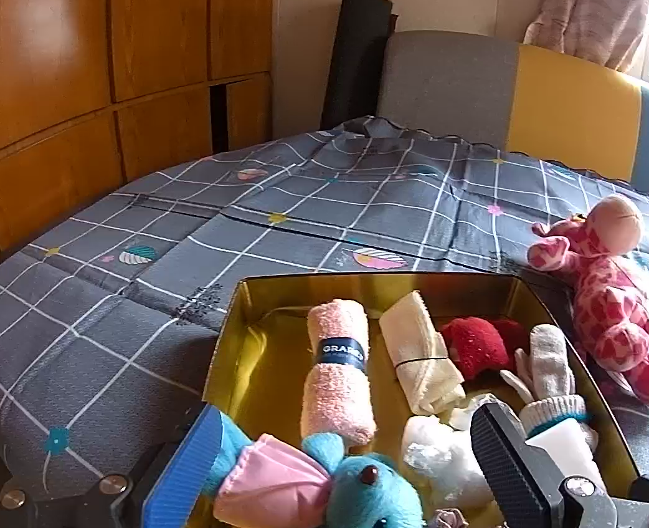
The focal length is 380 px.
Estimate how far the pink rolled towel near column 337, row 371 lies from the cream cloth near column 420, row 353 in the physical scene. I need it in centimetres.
7.7 cm
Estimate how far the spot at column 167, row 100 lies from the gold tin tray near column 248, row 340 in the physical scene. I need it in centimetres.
87.2 cm
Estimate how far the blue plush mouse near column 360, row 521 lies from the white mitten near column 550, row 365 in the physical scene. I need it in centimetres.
18.6 cm
